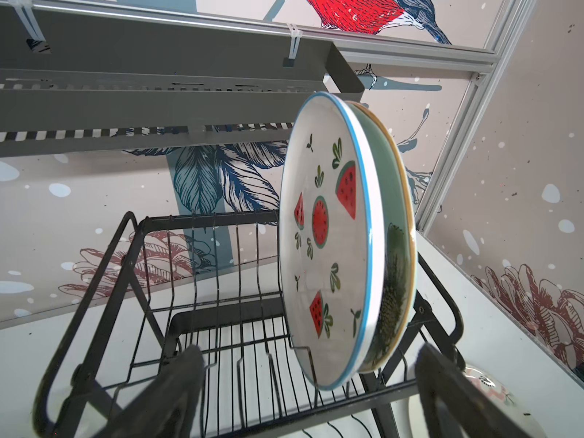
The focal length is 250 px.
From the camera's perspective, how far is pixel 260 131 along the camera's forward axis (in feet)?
0.97

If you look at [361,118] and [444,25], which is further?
[444,25]

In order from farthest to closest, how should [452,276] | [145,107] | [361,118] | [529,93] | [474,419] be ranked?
1. [452,276]
2. [529,93]
3. [145,107]
4. [361,118]
5. [474,419]

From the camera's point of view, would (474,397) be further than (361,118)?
No

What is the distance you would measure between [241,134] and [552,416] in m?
0.61

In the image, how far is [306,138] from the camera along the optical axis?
22.4 cm

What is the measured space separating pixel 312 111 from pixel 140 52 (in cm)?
23.9

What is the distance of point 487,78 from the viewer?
502 millimetres

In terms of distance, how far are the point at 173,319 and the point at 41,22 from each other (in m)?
0.36

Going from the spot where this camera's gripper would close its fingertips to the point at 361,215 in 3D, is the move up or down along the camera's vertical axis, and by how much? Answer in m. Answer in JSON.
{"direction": "up", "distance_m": 0.051}

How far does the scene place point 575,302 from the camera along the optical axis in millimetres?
435

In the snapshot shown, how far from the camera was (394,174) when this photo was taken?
0.13m

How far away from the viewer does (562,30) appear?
389mm

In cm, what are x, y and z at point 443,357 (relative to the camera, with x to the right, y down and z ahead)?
(5.1, 4.3, 8.0)

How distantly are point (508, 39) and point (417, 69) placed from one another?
0.625 ft

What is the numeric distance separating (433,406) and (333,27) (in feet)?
1.54

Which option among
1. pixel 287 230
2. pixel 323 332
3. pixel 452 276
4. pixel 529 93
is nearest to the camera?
pixel 323 332

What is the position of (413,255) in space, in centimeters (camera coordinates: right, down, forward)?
(6.2, 1.7, 12.1)

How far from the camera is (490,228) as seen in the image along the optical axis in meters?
0.56

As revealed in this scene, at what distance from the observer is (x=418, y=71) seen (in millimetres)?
481

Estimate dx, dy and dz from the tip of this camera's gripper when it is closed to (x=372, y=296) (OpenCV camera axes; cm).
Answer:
(3.4, -1.3, 2.5)

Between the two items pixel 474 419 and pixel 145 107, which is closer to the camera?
pixel 474 419

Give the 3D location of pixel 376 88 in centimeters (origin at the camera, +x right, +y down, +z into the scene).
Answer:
(17.0, -24.3, 47.6)

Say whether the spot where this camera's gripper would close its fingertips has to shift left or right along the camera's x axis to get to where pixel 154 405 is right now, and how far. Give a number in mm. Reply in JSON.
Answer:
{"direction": "left", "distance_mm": 43}

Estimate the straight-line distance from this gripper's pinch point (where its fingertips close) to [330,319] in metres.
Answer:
0.09

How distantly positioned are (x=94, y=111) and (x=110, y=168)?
223mm

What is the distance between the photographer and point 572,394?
0.39 metres
